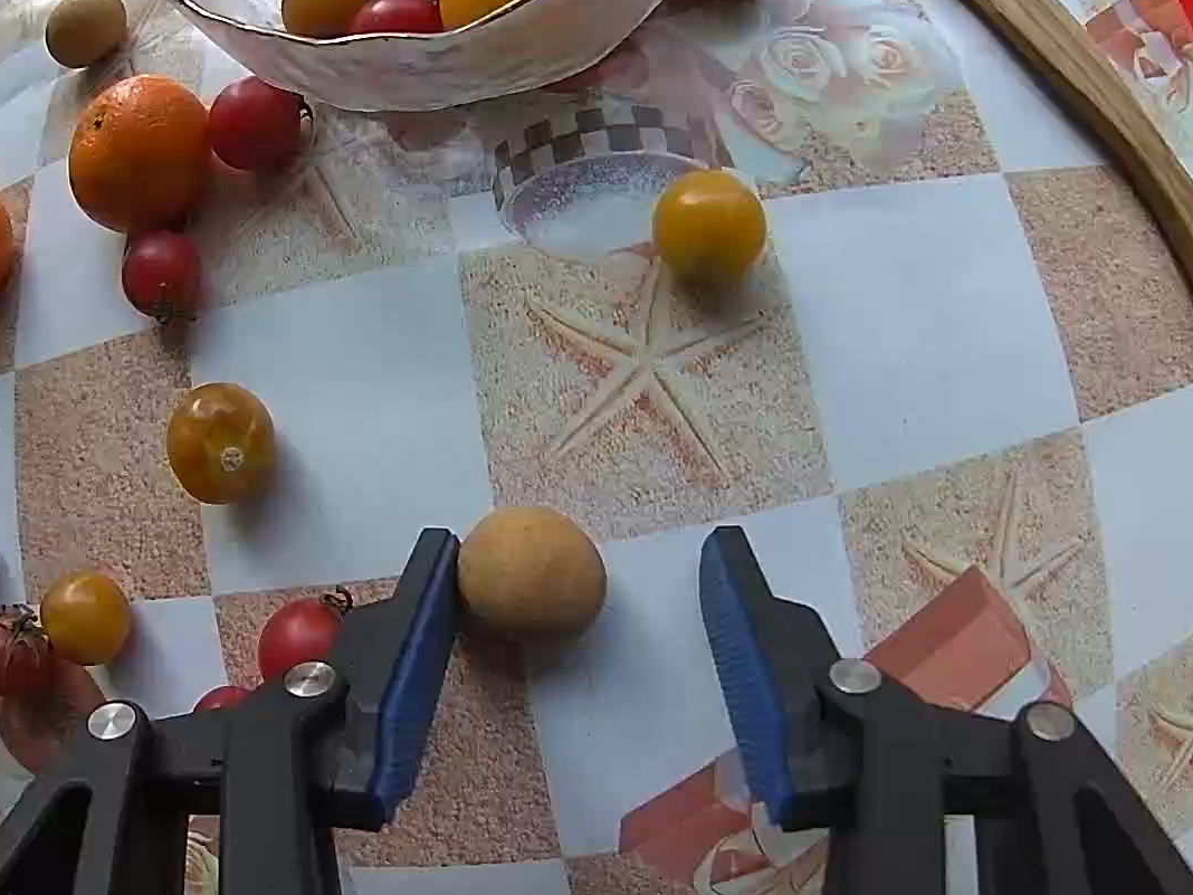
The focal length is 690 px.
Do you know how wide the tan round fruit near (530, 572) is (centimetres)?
2.5 cm
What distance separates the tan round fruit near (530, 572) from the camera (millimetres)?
108 mm
